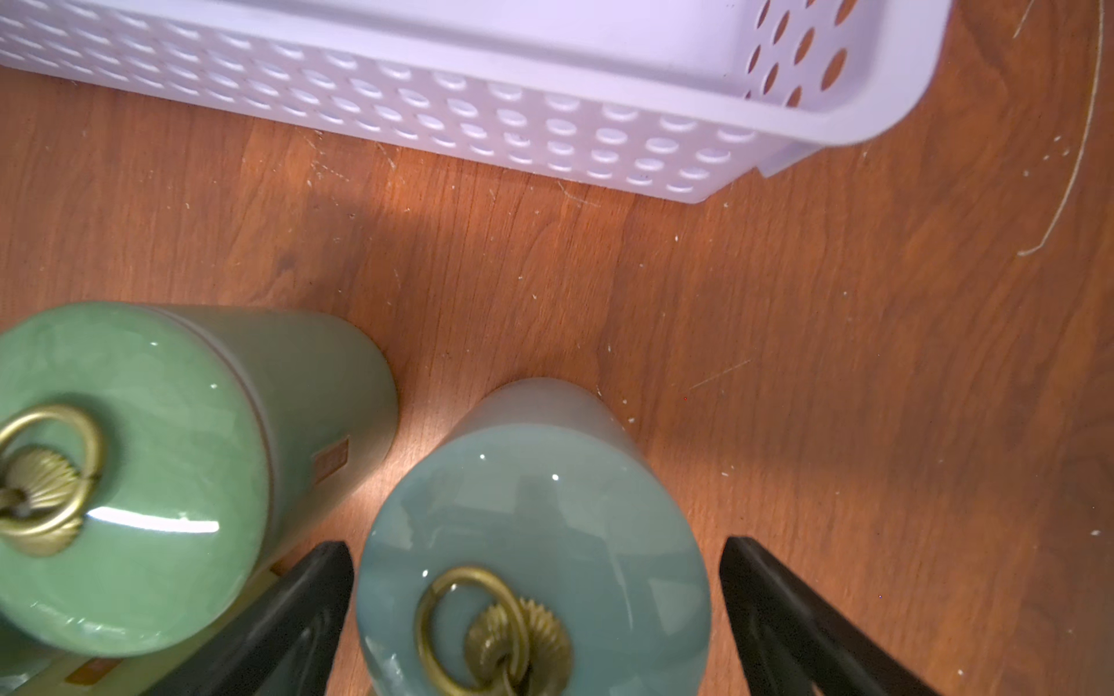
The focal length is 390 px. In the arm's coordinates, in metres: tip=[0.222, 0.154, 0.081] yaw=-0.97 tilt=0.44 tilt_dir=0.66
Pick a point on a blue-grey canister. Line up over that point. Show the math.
Blue-grey canister: pixel (530, 513)
Where the gripper would land: (543, 565)
Error right in the image ≈ -0.003 m
Error up in the image ≈ 0.019 m
Image right, in the arm's axes = (cos(yaw), sin(yaw)) = (cos(-0.97), sin(-0.97)) = (0.565, -0.825)
Image up, in the arm's axes = (-sin(yaw), cos(yaw)) = (0.825, 0.565)
Move = error right × image right + error up × image up = -0.003 × (0.565, -0.825) + 0.019 × (0.825, 0.565) = (0.014, 0.013) m
Goal = tip + move = (0.222, 0.154) + (0.014, 0.013) = (0.236, 0.167) m
Distance to move = √(0.014² + 0.013²) = 0.019 m
Lined up before the move (within 0.02 m)? 0.019 < 0.02, so yes
